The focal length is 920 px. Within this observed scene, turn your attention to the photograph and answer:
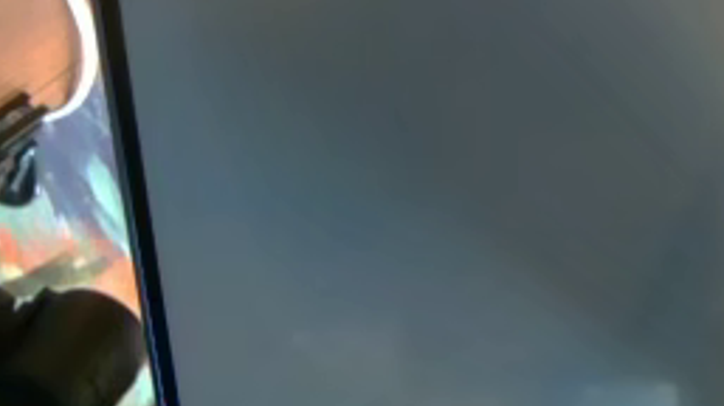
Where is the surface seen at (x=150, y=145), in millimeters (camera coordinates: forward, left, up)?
(76, 16, 5)

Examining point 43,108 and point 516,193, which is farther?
point 43,108

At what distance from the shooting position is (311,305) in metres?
0.080

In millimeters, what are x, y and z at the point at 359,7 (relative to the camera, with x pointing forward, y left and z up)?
(69, 0, 15)

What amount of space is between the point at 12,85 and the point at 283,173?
56.6 cm

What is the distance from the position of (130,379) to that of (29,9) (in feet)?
0.691

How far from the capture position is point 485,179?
0.239 feet

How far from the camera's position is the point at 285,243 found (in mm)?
78

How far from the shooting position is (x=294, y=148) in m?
0.074

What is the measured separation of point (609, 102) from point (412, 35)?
0.052 feet

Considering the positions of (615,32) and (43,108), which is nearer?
(615,32)

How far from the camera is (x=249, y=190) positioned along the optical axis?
0.076 meters

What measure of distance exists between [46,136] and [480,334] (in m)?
0.671

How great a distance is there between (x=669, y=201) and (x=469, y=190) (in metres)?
0.016

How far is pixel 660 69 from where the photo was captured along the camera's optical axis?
67mm

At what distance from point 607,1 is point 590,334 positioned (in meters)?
0.029

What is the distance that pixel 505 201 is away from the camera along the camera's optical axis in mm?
73

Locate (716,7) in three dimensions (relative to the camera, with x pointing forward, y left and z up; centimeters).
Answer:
(6.4, -2.6, 1.4)

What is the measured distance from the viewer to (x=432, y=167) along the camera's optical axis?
7.3 cm

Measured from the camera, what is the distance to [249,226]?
0.078m
